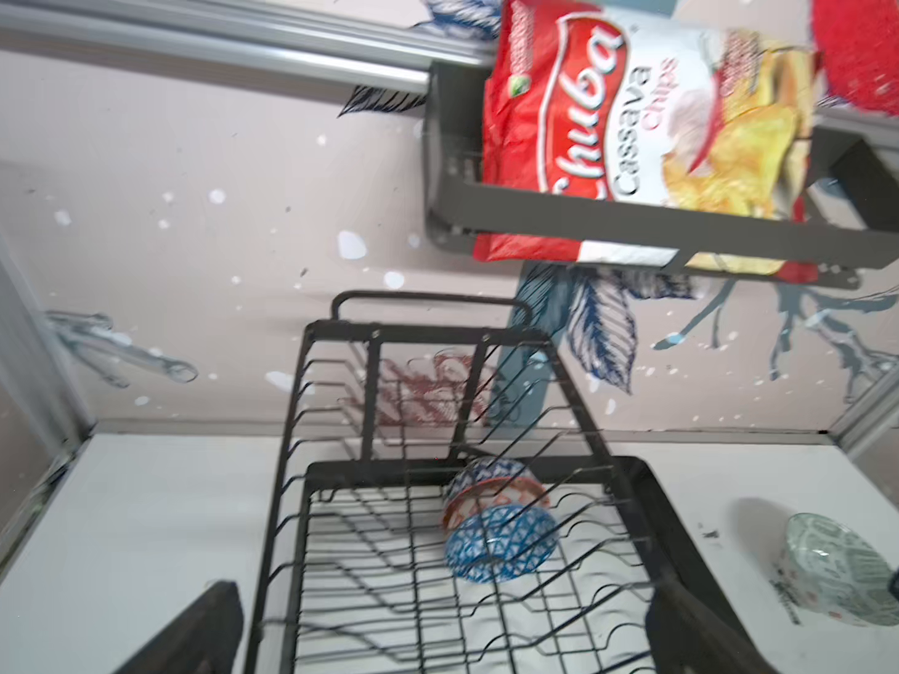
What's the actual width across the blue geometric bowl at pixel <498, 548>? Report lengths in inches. I'd put it at 4.5 inches.
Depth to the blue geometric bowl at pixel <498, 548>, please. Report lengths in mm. Around 405 millimeters.
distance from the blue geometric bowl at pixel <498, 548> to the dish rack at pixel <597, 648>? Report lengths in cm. Around 13.1 centimeters.
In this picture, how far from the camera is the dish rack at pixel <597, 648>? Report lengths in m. That's 0.402 meters.
